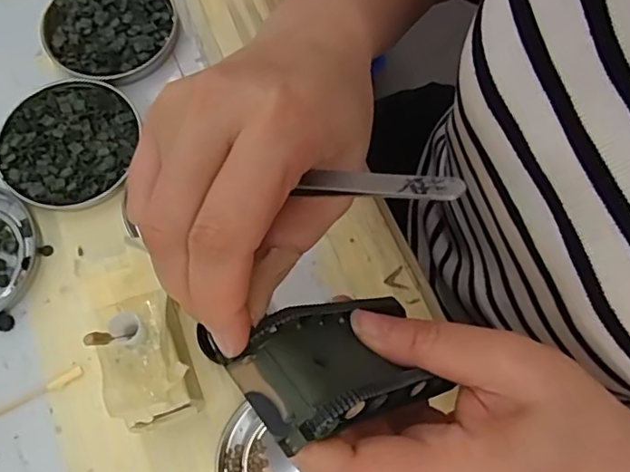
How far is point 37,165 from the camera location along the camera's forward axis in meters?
0.311

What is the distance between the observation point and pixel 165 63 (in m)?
0.347

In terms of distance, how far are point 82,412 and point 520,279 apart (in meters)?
0.226

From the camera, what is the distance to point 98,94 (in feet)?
1.077

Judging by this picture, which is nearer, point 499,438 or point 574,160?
point 499,438

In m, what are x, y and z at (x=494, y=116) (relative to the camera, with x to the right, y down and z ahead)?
(0.078, -0.052, 0.245)

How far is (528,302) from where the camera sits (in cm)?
27.5

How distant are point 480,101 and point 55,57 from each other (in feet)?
0.815

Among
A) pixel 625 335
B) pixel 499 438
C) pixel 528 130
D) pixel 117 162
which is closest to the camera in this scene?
pixel 499 438

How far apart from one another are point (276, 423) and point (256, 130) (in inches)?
3.53

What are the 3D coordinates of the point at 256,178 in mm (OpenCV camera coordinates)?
(-17, -17, 162)

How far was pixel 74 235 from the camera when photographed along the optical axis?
0.310 m

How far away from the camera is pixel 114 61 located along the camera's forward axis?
1.110ft

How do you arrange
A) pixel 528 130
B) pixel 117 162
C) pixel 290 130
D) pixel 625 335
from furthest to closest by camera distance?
pixel 117 162
pixel 528 130
pixel 625 335
pixel 290 130

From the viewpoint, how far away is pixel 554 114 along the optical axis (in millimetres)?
223

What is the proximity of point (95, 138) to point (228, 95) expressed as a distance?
0.183 m

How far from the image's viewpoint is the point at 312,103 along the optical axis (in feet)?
0.564

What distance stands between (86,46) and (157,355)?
197 mm

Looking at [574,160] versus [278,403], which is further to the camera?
[574,160]

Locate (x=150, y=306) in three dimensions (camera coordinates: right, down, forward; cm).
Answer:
(-7.6, 3.3, 26.3)

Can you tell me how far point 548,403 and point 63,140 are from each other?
277mm

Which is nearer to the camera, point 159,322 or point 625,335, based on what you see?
point 625,335

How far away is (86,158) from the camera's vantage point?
31.5cm
